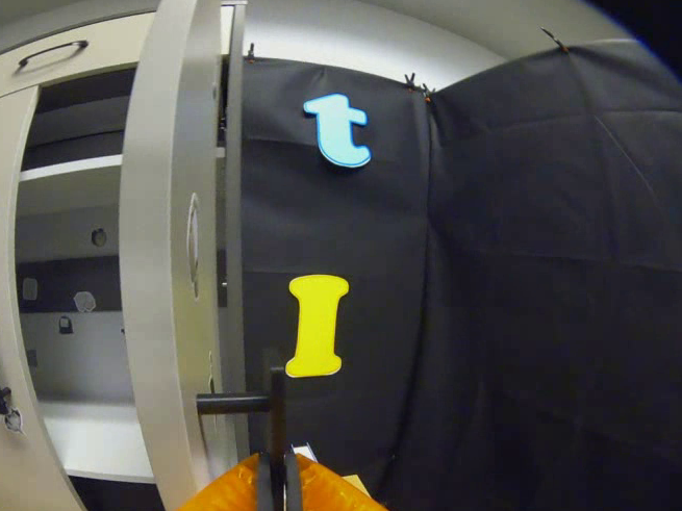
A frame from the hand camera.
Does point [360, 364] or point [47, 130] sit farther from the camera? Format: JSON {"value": "point [360, 364]"}
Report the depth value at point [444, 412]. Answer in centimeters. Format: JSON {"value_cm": 85.7}
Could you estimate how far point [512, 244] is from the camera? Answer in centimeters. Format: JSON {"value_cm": 75.7}
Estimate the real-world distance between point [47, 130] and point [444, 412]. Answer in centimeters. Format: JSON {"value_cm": 124.0}
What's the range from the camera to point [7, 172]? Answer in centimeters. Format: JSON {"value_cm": 20.7}
